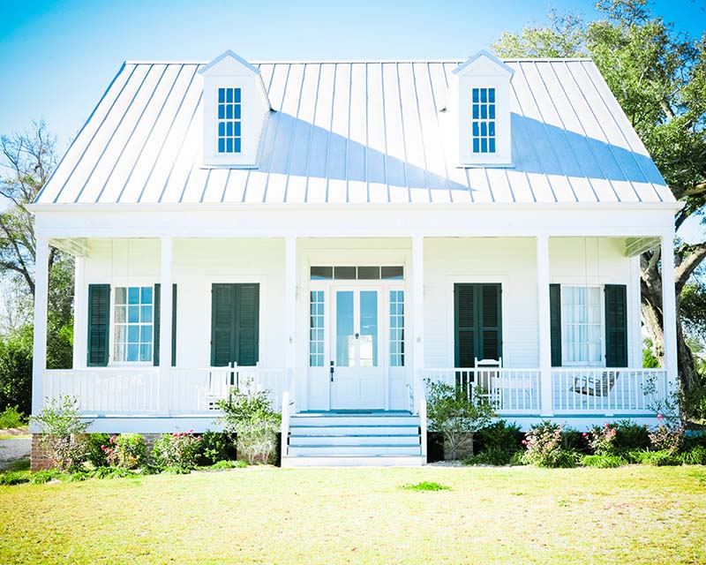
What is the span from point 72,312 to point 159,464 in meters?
21.1

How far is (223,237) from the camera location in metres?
14.8

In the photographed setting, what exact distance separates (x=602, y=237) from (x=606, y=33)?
1164 centimetres

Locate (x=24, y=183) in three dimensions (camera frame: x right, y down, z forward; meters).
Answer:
(-13.01, -3.93, 31.05)

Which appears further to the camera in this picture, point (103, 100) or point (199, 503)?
point (103, 100)

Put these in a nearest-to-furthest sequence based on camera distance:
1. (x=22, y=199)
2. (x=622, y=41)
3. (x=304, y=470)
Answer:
(x=304, y=470) < (x=622, y=41) < (x=22, y=199)

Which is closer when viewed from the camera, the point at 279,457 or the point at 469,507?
the point at 469,507

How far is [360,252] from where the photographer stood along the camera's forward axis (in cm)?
1641

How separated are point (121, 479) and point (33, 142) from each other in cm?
2334

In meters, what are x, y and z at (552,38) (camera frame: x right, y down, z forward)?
(7.10, -8.67, 27.88)

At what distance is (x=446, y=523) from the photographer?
350 inches

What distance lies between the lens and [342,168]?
1540 cm

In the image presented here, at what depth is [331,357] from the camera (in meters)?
16.2

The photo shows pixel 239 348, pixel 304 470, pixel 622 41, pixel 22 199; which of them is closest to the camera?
pixel 304 470

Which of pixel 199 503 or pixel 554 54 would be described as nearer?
pixel 199 503

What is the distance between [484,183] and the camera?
1505 centimetres

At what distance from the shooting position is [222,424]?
13742mm

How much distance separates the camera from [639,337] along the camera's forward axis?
16109 mm

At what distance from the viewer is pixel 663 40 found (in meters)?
24.1

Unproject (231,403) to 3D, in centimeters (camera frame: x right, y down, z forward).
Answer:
(-208, 207, 1345)

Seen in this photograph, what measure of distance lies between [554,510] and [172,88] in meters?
12.9

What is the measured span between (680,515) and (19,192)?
28.7m

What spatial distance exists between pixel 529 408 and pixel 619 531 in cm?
588
